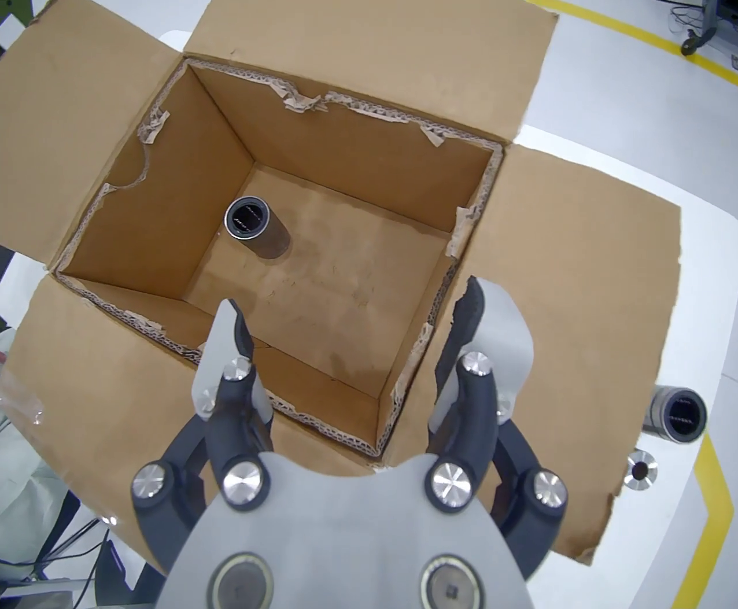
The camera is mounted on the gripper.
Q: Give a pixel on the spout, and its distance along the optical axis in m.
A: I don't see the spout anywhere in the frame.
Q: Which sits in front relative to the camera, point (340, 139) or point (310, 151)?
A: Point (340, 139)
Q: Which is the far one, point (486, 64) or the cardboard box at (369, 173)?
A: The cardboard box at (369, 173)
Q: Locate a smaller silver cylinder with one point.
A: (643, 470)
